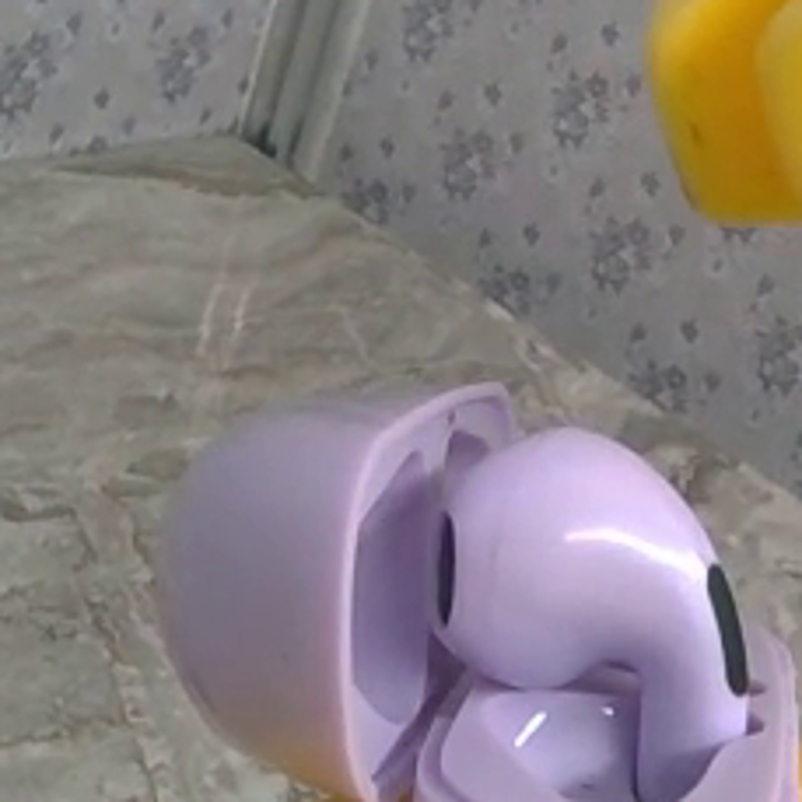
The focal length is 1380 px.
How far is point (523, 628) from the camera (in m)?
0.08
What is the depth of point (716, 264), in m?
0.78
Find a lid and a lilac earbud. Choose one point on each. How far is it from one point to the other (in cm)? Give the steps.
Lid: at (302, 541), depth ~ 6.8 cm
Lilac earbud: at (576, 558), depth ~ 7.7 cm
Gap in the image plane ~ 1.4 cm
Depth gap = 7.7 - 6.8 = 0.9 cm
Straight-line distance = sqrt(gap in the image plane**2 + depth gap**2) = sqrt(1.4**2 + 0.9**2) = 1.7 cm
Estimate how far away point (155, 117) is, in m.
0.82
